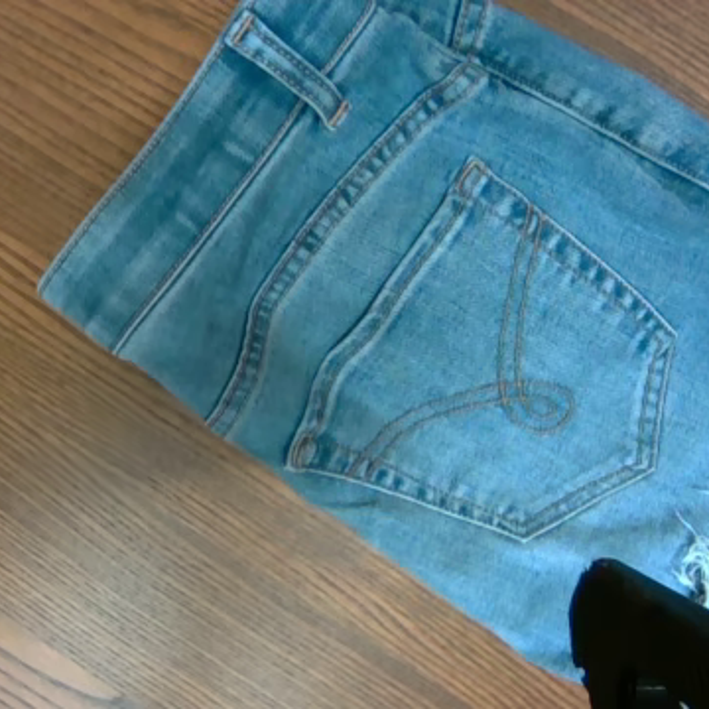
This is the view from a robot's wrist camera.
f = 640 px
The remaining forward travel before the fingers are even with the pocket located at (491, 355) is 18.5cm.
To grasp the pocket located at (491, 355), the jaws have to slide right.
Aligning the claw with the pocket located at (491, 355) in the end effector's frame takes 9.6cm to the right and 5.3cm down.
